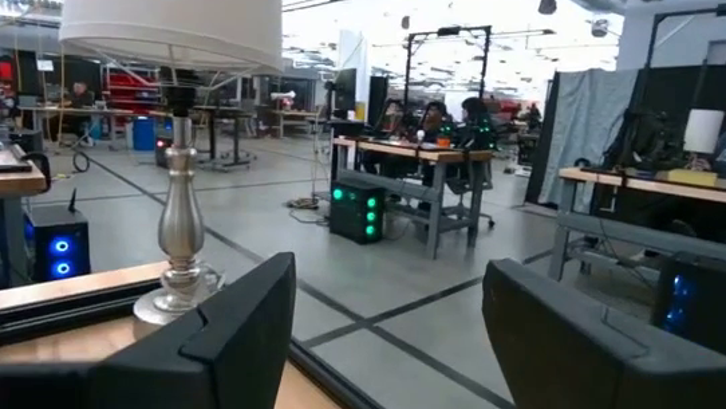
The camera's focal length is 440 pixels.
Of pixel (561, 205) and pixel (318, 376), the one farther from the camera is pixel (561, 205).
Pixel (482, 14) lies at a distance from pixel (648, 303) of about 4.05 m.
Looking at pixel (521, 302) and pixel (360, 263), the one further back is pixel (360, 263).
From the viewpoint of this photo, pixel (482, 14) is 5.47 m away.
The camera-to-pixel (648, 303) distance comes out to 2.82 m.
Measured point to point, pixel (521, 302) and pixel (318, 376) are 0.46 m apart.
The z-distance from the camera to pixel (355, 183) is 3.80 m.
